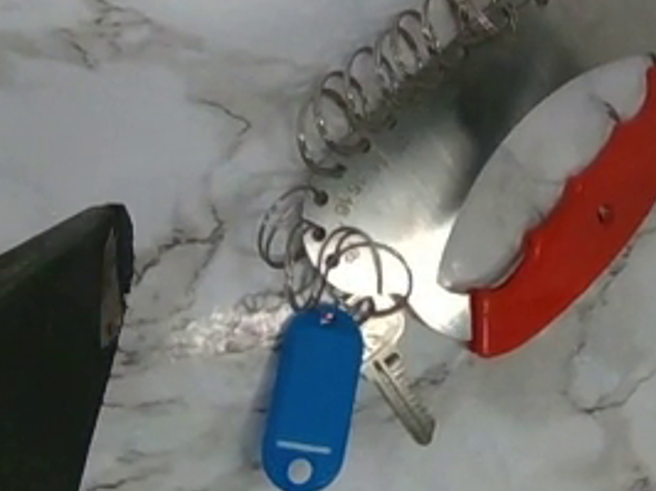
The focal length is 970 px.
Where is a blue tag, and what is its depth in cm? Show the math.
Location: (309, 415)
Edges: (271, 392), (354, 407)
Apparent span = √((354 − 271)² + (407 − 392)²) = 84 px
True span ≈ 2.2 cm
Distance = focal length × true span ÷ apparent span = 970 × 2.2 ÷ 84 = 25.4 cm
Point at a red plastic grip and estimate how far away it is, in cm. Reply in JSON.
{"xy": [605, 206], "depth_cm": 30.5}
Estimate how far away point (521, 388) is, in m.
0.298
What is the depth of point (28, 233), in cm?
22.6
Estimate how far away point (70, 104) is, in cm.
22.9
